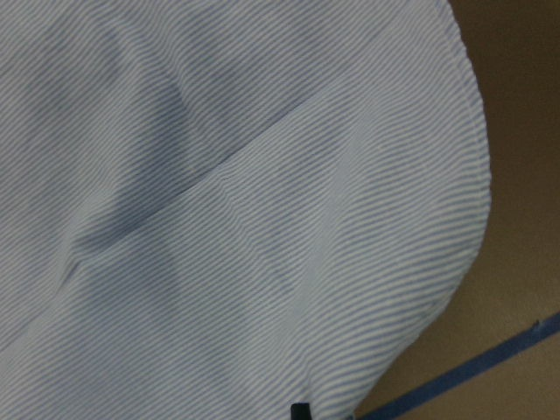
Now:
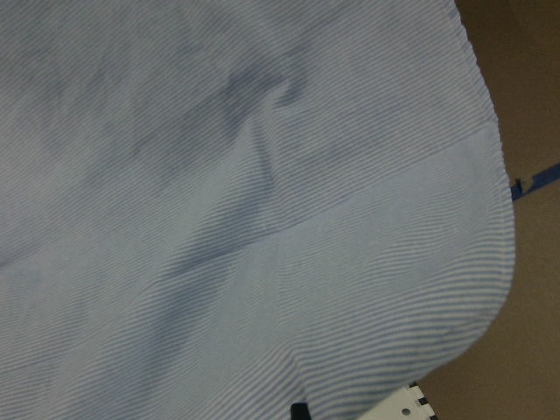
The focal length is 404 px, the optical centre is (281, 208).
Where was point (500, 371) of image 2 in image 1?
out of view
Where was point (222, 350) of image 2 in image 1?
out of view
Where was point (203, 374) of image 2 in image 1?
out of view
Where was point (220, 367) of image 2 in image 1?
out of view
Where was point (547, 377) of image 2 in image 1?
out of view
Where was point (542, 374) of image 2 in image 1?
out of view
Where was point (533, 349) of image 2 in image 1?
out of view
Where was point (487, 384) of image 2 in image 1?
out of view
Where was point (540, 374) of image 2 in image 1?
out of view
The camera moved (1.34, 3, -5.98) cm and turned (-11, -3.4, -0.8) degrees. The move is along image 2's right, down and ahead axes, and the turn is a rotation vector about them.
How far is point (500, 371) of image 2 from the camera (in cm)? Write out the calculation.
Match in image 1: out of view, so can't triangulate
Depth ≈ 30.6 cm
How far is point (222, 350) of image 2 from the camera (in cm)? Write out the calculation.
Match in image 1: out of view, so can't triangulate
Depth ≈ 19.9 cm
